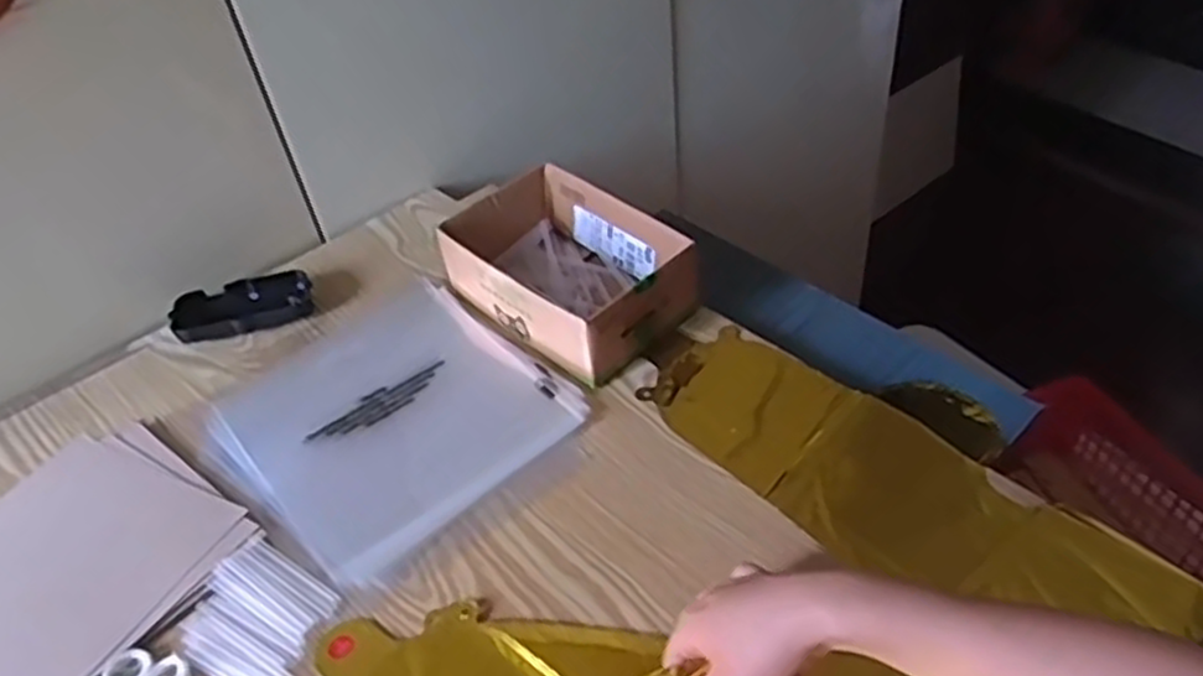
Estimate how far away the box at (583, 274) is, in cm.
71.5
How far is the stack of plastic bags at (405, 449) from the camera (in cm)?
65.9
